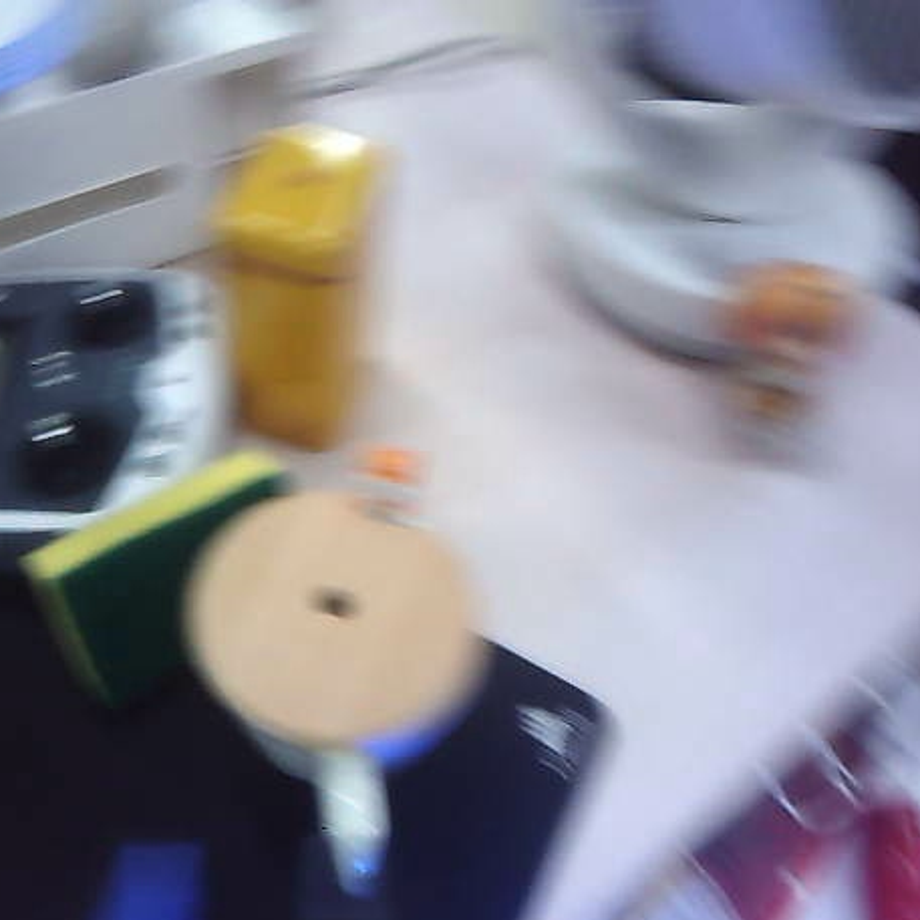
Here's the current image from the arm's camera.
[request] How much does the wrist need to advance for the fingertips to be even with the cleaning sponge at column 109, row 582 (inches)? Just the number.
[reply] 8.8
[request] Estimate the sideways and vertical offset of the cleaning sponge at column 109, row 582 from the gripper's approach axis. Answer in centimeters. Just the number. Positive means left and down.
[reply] +8.1, +12.4
